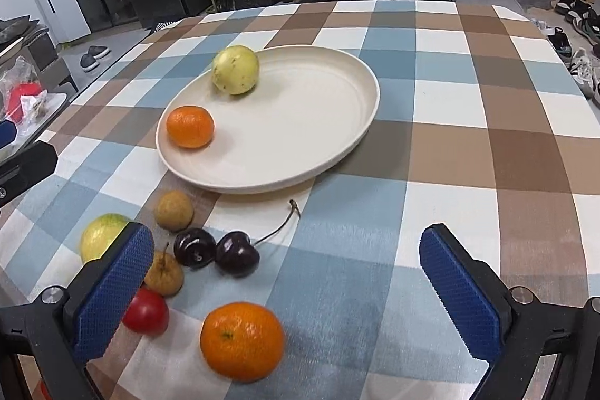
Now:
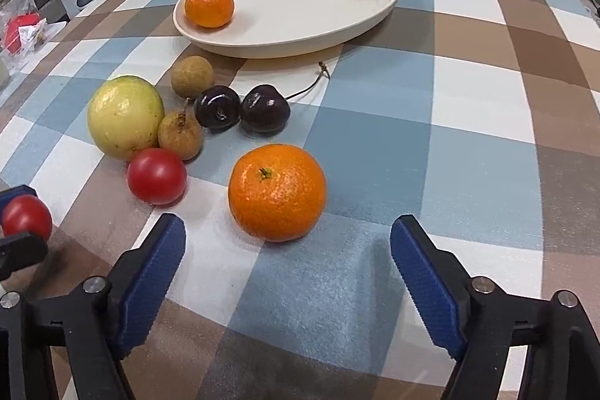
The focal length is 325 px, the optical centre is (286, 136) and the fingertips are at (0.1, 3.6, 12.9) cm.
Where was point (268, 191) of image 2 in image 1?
[231, 349]
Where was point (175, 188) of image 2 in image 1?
[158, 324]
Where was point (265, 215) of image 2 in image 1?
[229, 365]
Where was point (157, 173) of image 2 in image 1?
[142, 312]
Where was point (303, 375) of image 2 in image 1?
out of view
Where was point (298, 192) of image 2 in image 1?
[257, 350]
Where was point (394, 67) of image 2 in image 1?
[364, 200]
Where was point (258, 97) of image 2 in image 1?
[230, 244]
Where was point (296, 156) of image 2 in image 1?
[257, 316]
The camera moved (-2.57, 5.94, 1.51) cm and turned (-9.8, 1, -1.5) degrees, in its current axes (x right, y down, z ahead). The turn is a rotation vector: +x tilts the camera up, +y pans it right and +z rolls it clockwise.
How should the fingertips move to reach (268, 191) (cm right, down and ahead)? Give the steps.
Match in image 1: (231, 349)
Lens distortion: too large to triangulate
Depth by eye ≈ 13.8 cm
Right of the camera = (x - centre x) · depth / focal length = (268 - 286) · 13.8 / 325 = -0.8 cm
Down from the camera = (y - centre y) · depth / focal length = (191 - 136) · 13.8 / 325 = 2.3 cm
From the fingertips = (right, down, depth) - fingertips = (-0.8, 2.3, 13.8) - (0.1, 3.6, 12.9) = (-0.9, -1.3, 0.9) cm
Would the fingertips close on that exact spot? maybe
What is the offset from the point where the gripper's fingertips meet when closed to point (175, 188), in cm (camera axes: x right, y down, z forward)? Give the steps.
Match in image 1: (158, 324)
Lens distortion: too large to triangulate
Depth by eye ≈ 17.2 cm
Right of the camera ≈ -6.2 cm
Down from the camera ≈ 2.9 cm
From the fingertips = (right, down, depth) - fingertips = (-6.2, 2.9, 17.2) - (0.1, 3.6, 12.9) = (-6.3, -0.7, 4.3) cm
Would the fingertips close on that exact spot? no
